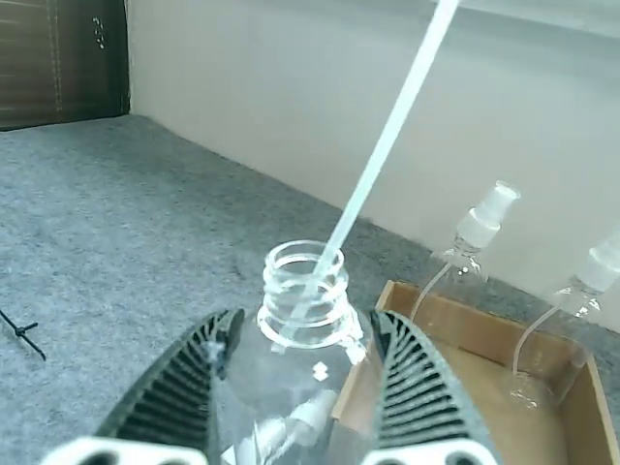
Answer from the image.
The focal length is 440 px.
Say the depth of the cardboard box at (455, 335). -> The depth is 13.6 inches.
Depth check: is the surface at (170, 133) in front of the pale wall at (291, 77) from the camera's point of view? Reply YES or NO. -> NO
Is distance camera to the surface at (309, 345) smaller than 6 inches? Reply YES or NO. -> YES
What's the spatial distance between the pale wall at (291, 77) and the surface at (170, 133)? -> Estimated: 9.5 inches.
